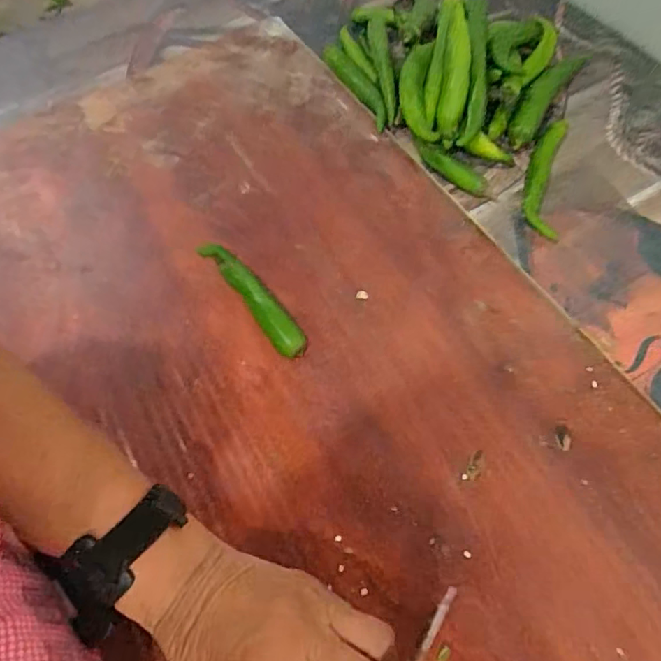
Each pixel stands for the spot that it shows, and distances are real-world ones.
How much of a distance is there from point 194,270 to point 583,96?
0.431 meters

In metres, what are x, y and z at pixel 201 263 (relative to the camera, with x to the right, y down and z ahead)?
(-0.108, -0.056, 0.469)

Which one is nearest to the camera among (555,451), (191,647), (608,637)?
(191,647)

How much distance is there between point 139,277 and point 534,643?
1.264 feet

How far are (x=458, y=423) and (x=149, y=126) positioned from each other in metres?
0.410

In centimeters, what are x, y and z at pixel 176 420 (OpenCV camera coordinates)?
(-10.9, 6.4, 39.5)

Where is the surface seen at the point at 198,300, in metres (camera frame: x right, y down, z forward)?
(-0.107, -0.025, 0.451)

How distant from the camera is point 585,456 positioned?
0.366 metres

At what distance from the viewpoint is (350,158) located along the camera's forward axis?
52.1cm

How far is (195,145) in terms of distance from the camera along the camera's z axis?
534 millimetres

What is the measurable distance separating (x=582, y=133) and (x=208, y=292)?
395 mm

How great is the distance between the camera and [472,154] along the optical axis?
0.503 m

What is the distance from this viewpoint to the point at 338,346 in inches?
16.61

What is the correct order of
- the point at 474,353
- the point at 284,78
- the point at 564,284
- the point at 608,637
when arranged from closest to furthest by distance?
the point at 608,637 → the point at 474,353 → the point at 564,284 → the point at 284,78

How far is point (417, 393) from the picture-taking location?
15.52 inches

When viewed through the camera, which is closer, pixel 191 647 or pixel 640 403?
pixel 191 647

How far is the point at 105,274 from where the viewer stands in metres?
0.471

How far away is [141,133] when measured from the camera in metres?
0.545

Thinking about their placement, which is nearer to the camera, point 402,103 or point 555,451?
point 555,451

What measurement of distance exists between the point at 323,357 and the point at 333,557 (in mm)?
141

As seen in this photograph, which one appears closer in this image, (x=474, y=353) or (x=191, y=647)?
(x=191, y=647)

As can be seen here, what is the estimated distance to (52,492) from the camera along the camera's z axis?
271 mm

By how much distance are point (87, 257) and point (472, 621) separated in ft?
1.319
